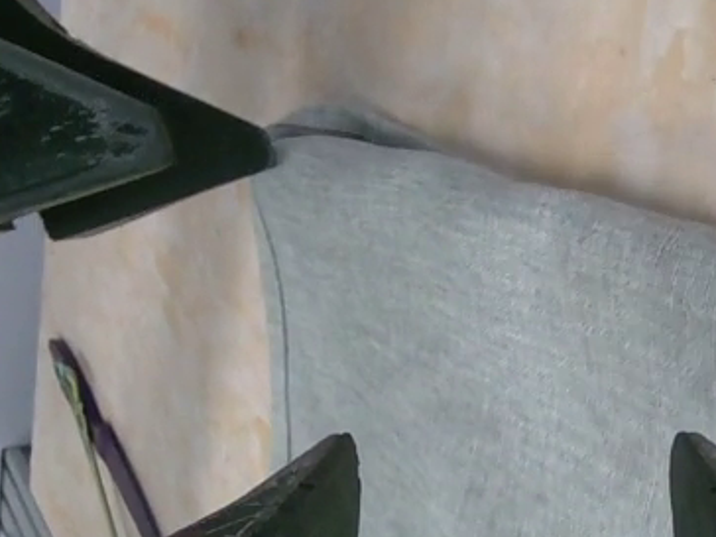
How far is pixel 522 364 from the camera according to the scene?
231mm

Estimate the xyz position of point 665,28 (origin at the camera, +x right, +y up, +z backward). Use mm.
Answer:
(70, 55, -189)

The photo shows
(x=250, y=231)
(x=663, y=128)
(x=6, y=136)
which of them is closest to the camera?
(x=663, y=128)

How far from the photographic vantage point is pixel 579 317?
0.692ft

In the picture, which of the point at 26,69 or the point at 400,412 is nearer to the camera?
the point at 26,69

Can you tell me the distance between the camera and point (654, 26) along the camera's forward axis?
0.192 meters

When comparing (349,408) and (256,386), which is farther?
(256,386)

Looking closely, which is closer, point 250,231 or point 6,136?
point 6,136

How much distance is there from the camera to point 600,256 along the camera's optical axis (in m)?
0.203

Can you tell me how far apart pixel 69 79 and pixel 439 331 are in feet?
0.388

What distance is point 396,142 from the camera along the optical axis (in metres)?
0.279

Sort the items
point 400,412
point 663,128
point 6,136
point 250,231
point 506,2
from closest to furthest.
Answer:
point 663,128 < point 6,136 < point 506,2 < point 400,412 < point 250,231

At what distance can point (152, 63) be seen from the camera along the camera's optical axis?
450mm

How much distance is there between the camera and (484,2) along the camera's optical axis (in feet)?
0.795

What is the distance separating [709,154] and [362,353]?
0.494 feet

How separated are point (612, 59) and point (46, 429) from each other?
544 millimetres

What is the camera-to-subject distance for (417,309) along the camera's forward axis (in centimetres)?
26.9

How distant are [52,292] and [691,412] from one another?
511mm

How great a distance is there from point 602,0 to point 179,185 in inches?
5.66

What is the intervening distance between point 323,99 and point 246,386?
0.130m

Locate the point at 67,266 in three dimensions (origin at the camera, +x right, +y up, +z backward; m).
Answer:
(-0.178, 0.000, -0.585)

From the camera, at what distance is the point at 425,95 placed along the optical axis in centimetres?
26.7

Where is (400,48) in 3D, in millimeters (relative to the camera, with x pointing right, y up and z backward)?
(14, 69, -277)
